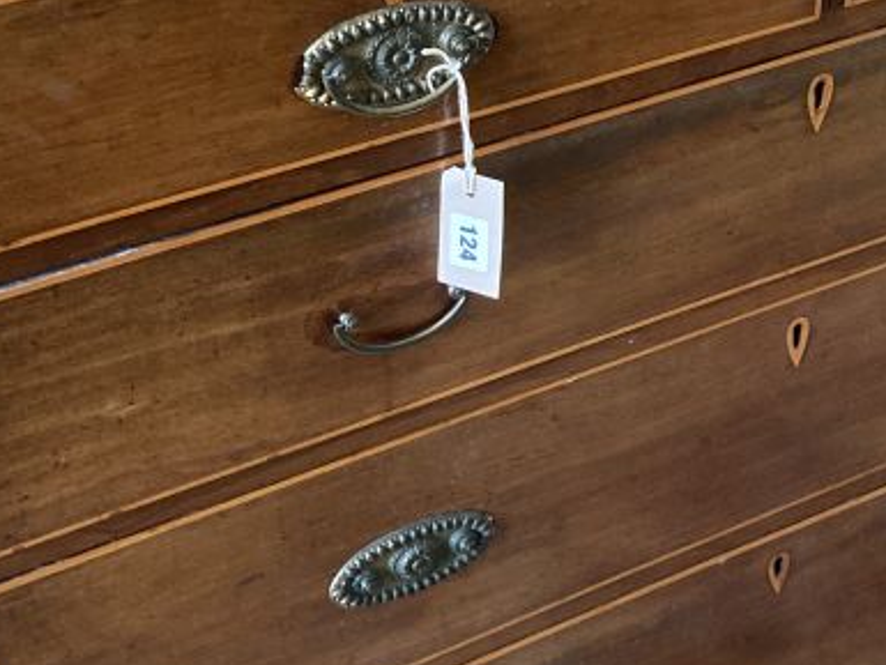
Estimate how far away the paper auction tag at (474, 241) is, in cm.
99.5
